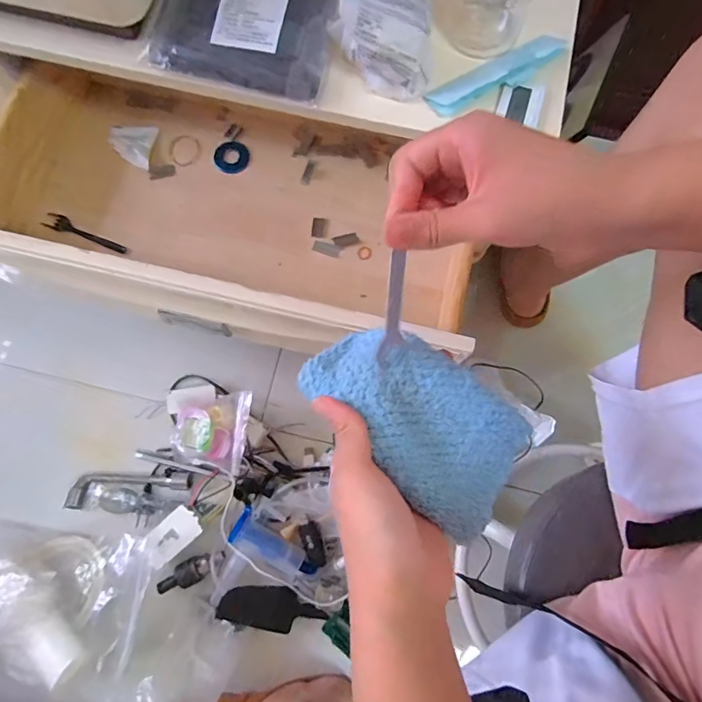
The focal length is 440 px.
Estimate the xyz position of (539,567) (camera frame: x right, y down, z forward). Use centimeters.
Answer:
(18.3, 21.0, 43.1)

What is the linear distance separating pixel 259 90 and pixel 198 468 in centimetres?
48.2

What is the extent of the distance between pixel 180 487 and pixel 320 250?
1.247 feet

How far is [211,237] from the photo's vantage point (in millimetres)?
546

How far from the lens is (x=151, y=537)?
0.584 meters

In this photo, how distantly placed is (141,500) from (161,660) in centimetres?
19.3

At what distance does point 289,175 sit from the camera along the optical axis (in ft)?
1.853

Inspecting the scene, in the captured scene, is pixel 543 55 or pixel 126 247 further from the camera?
pixel 126 247

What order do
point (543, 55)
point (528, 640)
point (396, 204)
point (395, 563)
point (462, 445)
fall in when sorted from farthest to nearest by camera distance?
point (543, 55) > point (528, 640) > point (462, 445) > point (396, 204) > point (395, 563)

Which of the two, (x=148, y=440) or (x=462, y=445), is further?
(x=148, y=440)

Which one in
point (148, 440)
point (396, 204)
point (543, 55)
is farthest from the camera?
point (148, 440)

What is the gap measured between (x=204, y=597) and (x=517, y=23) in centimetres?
76.5

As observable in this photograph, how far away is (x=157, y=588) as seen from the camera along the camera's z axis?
0.588 meters

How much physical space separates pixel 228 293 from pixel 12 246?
0.680 ft

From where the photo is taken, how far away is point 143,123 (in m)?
0.579

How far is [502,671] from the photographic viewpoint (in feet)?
1.155

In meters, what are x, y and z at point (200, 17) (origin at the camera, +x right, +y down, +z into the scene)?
(-0.140, -0.311, 0.415)

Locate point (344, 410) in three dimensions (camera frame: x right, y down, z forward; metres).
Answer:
(-0.004, 0.034, 0.251)

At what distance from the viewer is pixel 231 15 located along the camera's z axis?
40.3 cm

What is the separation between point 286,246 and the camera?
0.544 metres

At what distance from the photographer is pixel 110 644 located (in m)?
0.539

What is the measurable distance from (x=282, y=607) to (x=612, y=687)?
1.304ft
